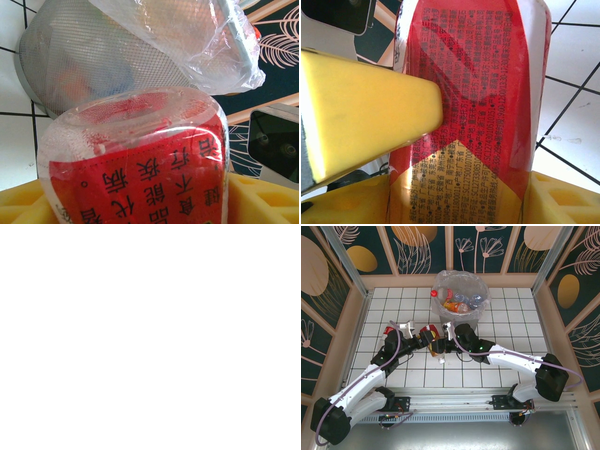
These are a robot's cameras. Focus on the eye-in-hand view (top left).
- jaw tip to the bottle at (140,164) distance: 4.3 centimeters
